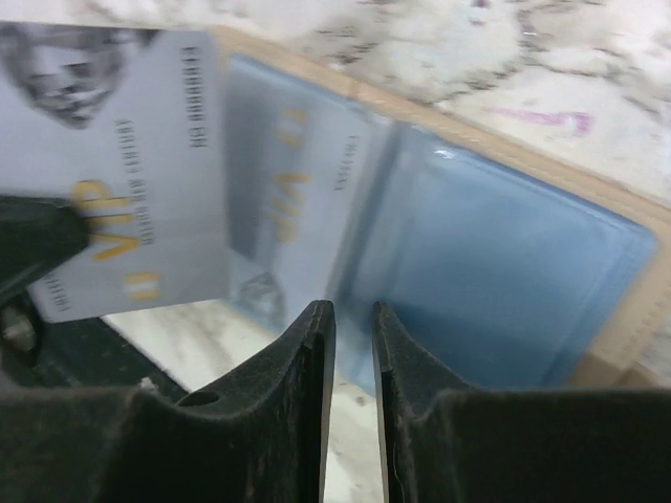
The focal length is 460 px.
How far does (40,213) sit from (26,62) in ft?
0.112

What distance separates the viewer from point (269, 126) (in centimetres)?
15.1

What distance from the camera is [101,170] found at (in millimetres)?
114

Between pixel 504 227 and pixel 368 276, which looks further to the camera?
pixel 368 276

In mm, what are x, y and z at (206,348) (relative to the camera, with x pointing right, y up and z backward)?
(-60, -46, -219)

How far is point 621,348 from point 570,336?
13mm

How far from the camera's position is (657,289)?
109 millimetres

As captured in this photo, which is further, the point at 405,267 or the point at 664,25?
the point at 405,267

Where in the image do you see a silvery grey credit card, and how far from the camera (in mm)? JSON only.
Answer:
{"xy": [115, 157], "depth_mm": 113}

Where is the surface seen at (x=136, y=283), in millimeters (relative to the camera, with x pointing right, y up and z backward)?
(-59, -10, -140)

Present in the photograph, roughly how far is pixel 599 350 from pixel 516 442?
11.0 cm

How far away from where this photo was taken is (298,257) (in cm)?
16.0

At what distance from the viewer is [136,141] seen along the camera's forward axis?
0.368 ft

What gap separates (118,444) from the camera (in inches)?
1.28

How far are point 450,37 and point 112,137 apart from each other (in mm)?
88

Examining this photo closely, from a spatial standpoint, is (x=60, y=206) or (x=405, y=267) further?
(x=405, y=267)

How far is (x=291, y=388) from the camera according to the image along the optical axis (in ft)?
0.262

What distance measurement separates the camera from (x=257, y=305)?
7.04 inches
